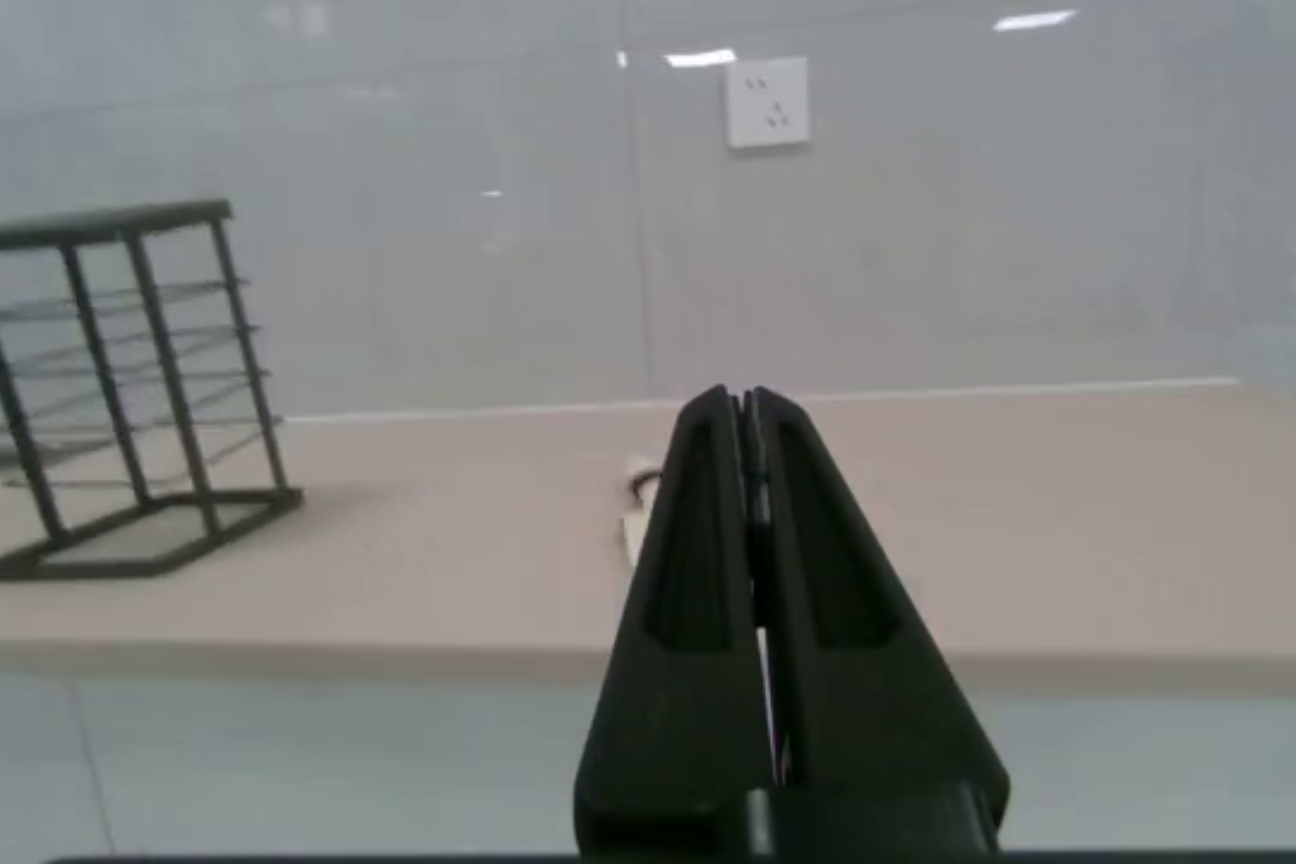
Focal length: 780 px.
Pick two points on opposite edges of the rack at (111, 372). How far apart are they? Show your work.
True size ≈ 22.1 cm
Opposite edges: (81, 211), (150, 574)
Size in pixels = √((150 - 81)² + (574 - 211)²) = 369 px
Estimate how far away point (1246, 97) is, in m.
0.794
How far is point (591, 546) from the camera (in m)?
0.443
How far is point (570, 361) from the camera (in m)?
0.932
